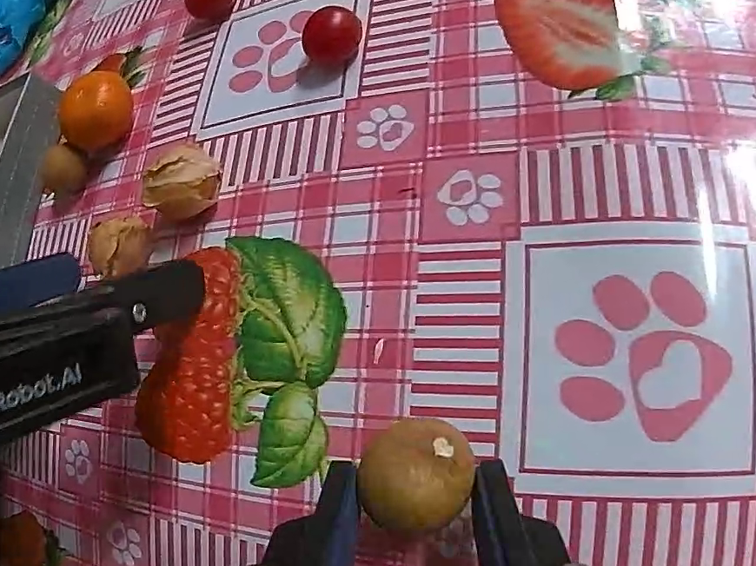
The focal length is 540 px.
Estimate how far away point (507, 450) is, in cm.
14.1
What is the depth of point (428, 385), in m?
0.151
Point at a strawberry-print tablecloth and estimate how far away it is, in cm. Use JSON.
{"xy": [642, 187], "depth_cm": 14.0}
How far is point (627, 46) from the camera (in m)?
0.148
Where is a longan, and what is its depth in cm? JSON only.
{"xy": [416, 474], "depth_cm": 11.3}
